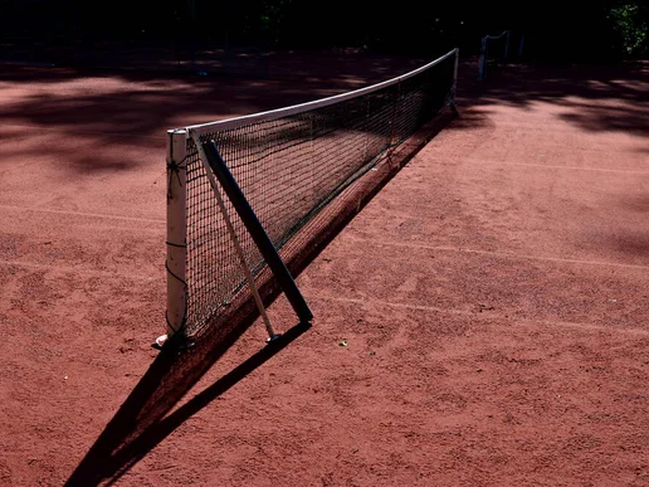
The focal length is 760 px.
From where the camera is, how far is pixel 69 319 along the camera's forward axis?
5.51 m

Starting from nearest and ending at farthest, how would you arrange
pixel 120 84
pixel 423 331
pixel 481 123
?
pixel 423 331, pixel 481 123, pixel 120 84

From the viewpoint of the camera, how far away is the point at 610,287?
6.62 m

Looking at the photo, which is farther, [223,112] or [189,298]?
[223,112]

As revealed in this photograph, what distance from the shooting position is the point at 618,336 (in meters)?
5.63

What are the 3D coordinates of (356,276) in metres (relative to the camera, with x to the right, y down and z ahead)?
(0.28, 0.29, 6.66)

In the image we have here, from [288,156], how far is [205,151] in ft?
19.3

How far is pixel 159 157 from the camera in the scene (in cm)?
1120

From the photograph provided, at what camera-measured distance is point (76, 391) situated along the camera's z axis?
4.52 meters

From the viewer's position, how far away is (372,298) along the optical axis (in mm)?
6168

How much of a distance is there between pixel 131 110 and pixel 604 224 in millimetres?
10544

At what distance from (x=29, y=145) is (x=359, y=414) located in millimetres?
9045

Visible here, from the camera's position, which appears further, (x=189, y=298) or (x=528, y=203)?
(x=528, y=203)

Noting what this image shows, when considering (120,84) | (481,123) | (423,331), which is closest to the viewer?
(423,331)

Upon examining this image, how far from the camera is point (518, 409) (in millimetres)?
4557

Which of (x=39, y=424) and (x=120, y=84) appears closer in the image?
(x=39, y=424)

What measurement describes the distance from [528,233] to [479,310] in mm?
2372

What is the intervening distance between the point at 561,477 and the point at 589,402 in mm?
882

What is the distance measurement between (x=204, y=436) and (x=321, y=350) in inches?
51.2

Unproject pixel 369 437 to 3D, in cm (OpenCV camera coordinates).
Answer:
(25, 108, 420)

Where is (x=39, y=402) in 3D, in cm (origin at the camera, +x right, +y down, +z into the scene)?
(-167, 93, 439)

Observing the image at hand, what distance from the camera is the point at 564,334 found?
564 centimetres

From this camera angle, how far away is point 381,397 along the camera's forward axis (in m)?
4.63
